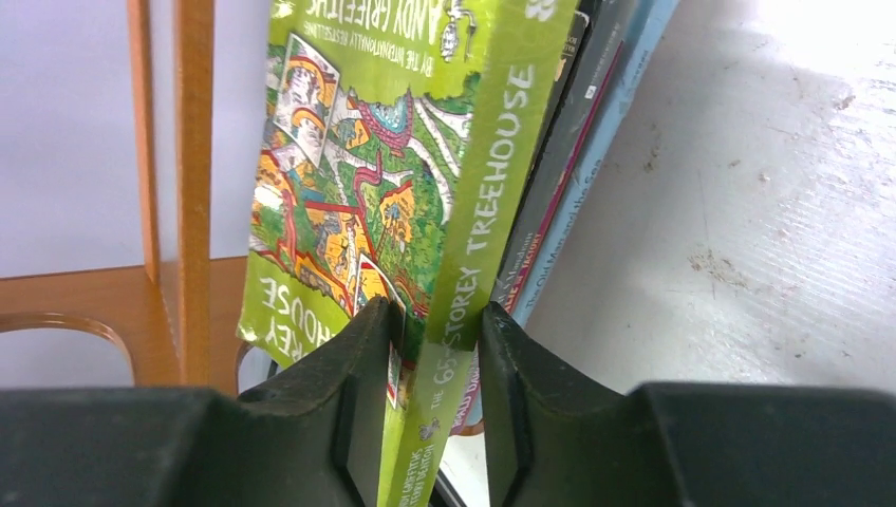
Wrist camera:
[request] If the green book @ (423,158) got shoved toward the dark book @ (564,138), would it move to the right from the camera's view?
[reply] yes
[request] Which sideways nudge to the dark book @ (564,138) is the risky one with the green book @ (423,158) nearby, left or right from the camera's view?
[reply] left
